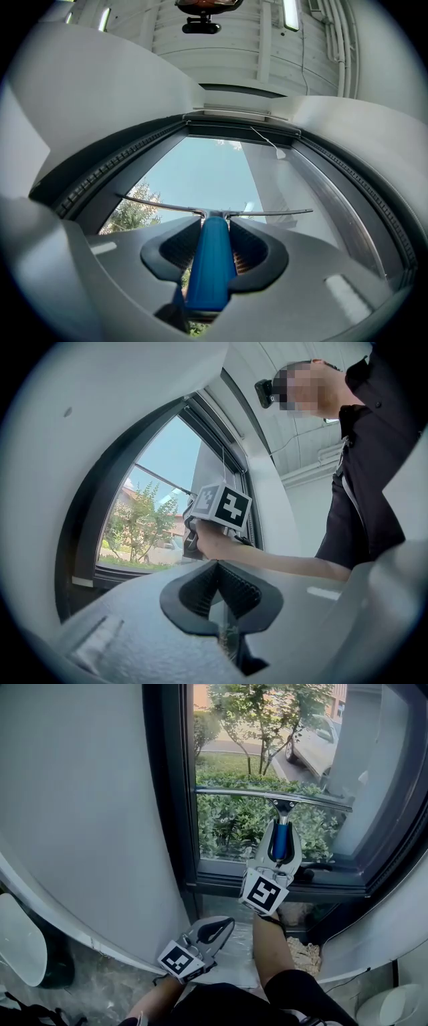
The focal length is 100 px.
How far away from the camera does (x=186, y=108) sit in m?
0.566

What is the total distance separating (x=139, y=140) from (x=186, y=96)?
494 millimetres

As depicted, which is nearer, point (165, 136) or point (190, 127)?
point (165, 136)

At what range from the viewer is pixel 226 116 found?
1.661 ft

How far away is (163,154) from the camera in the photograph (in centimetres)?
32.5

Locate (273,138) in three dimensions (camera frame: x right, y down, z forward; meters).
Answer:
(0.321, -0.169, 0.520)

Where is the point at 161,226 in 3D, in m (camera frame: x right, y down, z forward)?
(-0.045, 0.047, 0.069)

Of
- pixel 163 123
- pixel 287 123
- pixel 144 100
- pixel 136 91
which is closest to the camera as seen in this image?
pixel 136 91

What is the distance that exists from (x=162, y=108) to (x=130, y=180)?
0.304 metres

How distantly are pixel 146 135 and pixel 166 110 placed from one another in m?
0.181

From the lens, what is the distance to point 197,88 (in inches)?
27.55

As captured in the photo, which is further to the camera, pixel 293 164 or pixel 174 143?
pixel 293 164

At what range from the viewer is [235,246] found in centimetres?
8.7

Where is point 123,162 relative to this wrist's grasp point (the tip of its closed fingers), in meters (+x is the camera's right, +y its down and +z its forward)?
(-0.186, -0.065, 0.058)

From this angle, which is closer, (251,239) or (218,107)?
(251,239)

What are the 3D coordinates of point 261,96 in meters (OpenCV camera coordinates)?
(0.517, -0.838, 0.977)

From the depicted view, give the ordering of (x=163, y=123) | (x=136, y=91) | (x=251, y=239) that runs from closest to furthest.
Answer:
(x=251, y=239) → (x=136, y=91) → (x=163, y=123)

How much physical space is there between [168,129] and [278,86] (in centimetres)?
142.0

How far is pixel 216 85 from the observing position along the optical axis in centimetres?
104.1

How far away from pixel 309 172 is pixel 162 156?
0.648 metres

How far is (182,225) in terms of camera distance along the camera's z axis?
7.7 cm

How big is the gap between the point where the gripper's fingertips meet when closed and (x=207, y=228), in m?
0.015

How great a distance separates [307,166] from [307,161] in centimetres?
2.1

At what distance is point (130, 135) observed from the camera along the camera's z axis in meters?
0.204

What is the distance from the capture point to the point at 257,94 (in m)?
1.049

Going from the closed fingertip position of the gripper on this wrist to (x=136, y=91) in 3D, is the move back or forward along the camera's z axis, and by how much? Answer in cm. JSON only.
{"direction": "forward", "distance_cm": 9.2}

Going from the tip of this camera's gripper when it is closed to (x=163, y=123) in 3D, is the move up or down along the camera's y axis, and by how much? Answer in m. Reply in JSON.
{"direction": "up", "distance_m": 0.229}
